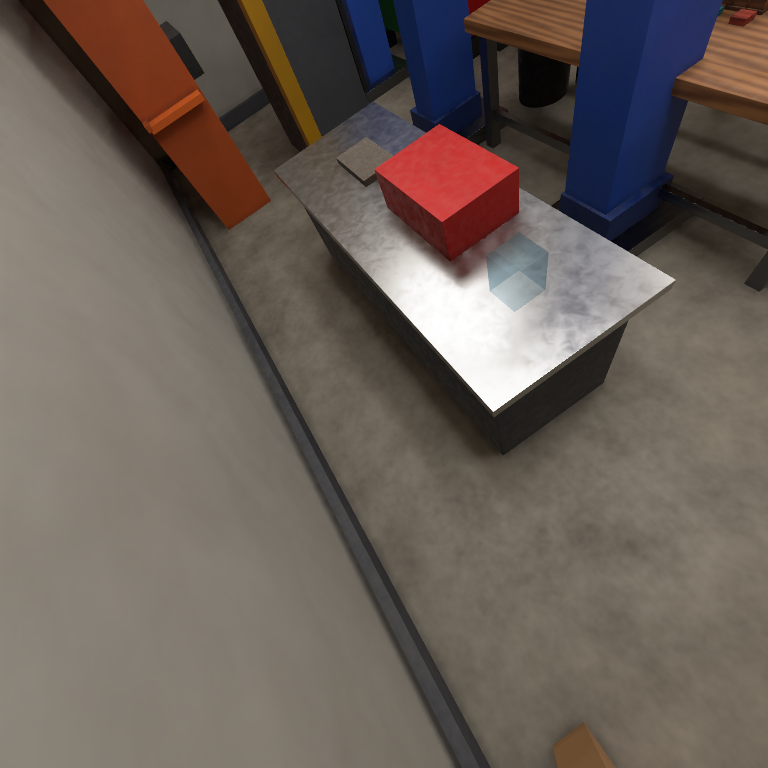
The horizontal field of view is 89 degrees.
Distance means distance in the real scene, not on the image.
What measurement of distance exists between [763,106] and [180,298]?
2668 millimetres

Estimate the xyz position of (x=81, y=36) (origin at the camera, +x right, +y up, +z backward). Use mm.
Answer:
(-1914, 2199, -2449)

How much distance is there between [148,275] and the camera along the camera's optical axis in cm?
183.8

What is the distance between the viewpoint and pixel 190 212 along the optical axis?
388.2cm

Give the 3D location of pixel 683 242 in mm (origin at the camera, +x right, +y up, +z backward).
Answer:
(1738, 821, -2246)

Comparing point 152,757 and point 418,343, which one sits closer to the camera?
point 152,757

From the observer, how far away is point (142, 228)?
2.264m

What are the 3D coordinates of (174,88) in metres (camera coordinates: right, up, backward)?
(-1.537, 2.168, -2.839)

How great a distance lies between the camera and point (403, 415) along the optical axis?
2279 millimetres

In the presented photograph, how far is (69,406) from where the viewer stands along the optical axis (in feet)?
2.770

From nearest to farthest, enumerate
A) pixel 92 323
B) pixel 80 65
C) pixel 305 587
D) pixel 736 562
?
pixel 92 323, pixel 305 587, pixel 736 562, pixel 80 65

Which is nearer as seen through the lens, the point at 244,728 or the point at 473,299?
the point at 244,728

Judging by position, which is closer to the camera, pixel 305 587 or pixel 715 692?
pixel 305 587

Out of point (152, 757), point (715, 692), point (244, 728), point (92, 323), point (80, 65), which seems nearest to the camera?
point (152, 757)

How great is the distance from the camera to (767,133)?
2.411 meters

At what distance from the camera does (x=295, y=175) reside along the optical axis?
2.419m

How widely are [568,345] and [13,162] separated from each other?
6.688 ft

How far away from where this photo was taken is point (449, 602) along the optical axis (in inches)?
69.97

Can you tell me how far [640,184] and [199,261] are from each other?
10.095 ft

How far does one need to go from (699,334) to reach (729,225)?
55.2cm

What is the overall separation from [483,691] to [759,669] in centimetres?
99.3

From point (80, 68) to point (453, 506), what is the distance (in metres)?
5.349

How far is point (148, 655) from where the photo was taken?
25.38 inches
